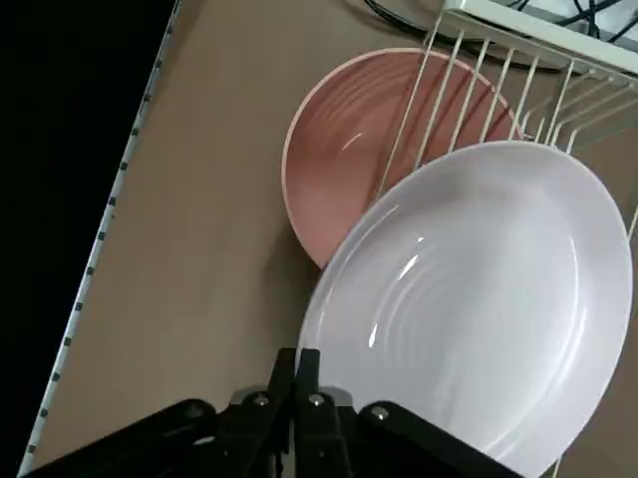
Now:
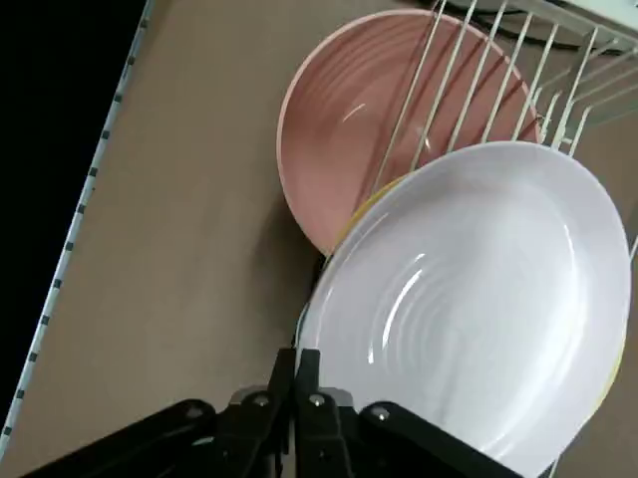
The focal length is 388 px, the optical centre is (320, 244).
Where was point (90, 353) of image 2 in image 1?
[107, 370]
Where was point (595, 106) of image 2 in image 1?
[582, 128]
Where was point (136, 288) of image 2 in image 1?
[151, 307]
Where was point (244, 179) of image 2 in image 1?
[253, 203]
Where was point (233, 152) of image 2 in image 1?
[242, 178]
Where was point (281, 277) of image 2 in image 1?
[288, 294]
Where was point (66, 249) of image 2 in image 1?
[86, 271]
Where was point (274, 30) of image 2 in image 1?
[279, 65]
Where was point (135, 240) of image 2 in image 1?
[150, 261]
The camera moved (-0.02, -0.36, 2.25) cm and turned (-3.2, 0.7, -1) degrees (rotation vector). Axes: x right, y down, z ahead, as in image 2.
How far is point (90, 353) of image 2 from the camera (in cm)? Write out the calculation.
Match in image 1: (107, 370)
Lens distortion: small
Corrected for the turn = (107, 370) rotated by (3.2, -0.7, 1) degrees = (102, 343)
Shift in x = 102 - 90 = 12 px
Pixels from centre = 102 - 320 = -218 px
Depth = (focal length * move right - pixels from centre * move ahead) / shift = (388 * (-0.02) - (-218) * 2.25) / 12 = (-7.76 - (-490.5)) / 12 = 482.74 / 12 = 40.2 cm
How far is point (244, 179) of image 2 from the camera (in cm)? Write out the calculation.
Match in image 1: (253, 203)
Lens distortion: small
Corrected for the turn = (253, 203) rotated by (3.2, -0.7, 1) degrees = (249, 180)
Shift in x = 249 - 244 = 5 px, too small to triangulate
Estimated depth ≈ 40.0 cm
